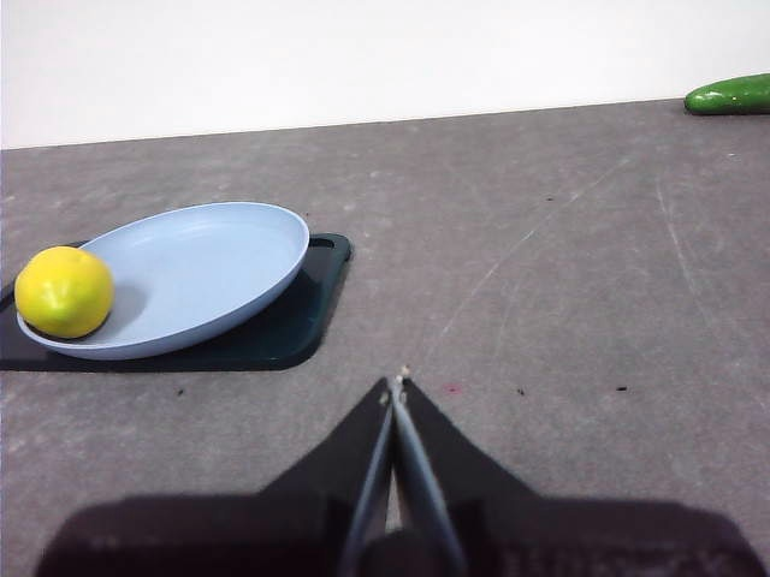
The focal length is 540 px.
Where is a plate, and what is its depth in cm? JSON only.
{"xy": [205, 271], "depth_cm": 42.0}
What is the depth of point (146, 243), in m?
0.45
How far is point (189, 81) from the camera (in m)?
0.74
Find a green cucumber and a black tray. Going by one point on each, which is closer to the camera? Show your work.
Green cucumber: at (727, 94), depth: about 62.9 cm
Black tray: at (271, 331), depth: about 35.5 cm
Depths: 35.5 < 62.9
Closer to the camera: black tray
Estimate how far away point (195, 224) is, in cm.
46.6
